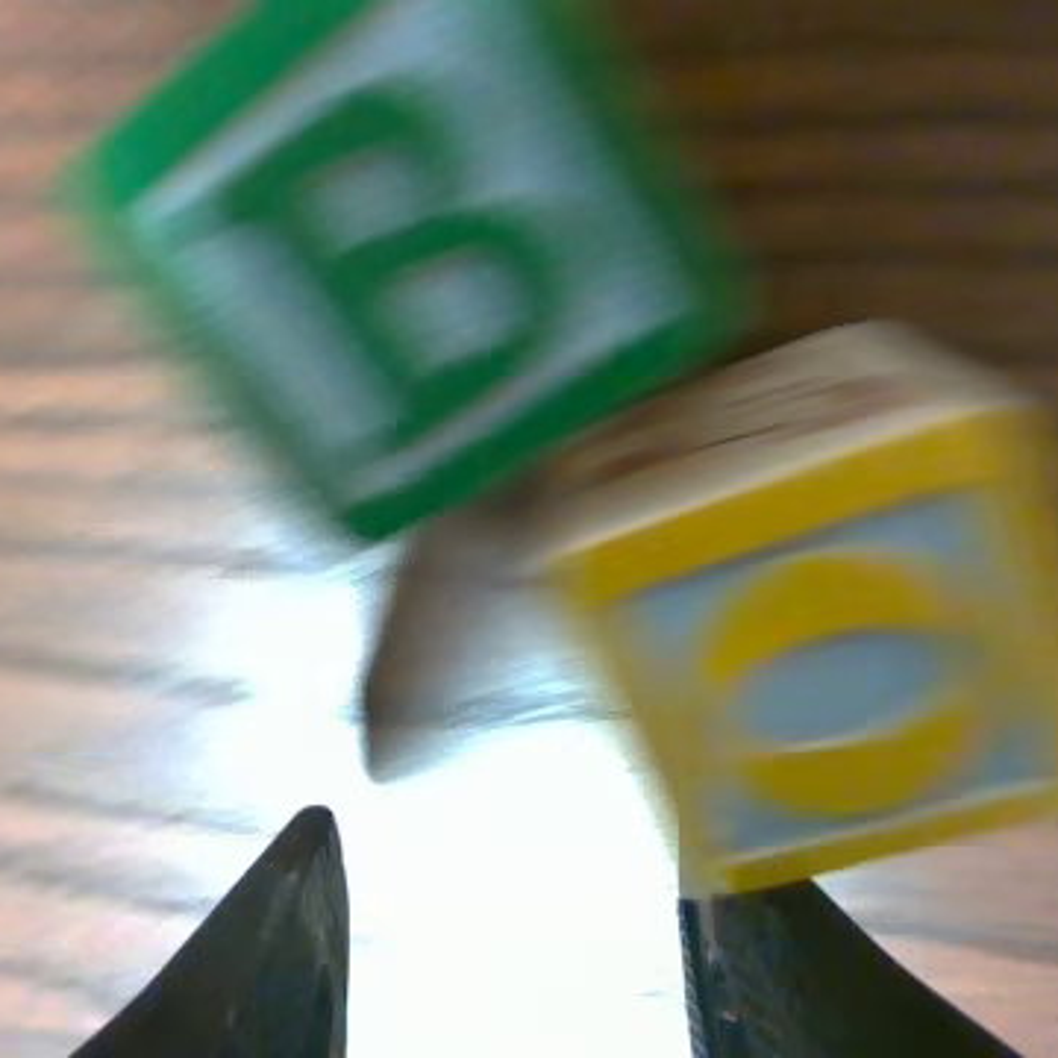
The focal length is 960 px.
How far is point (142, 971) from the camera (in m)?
0.122
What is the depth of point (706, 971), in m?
0.082
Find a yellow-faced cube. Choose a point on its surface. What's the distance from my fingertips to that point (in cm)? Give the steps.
Where the fingertips would meet: at (478, 874), depth ≈ 9.5 cm
Yellow-faced cube: at (815, 548), depth ≈ 6.1 cm
Ahead = object depth − fingertip depth = 6.1 − 9.5 = -3.4 cm
Right of the fingertips ≈ 2.1 cm
Down from the fingertips ≈ -3.3 cm
Total distance = √(ahead² + right² + down²) = √((-3.4)² + 2.1² + (-3.3)²) = 5.2 cm
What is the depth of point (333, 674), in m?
0.103
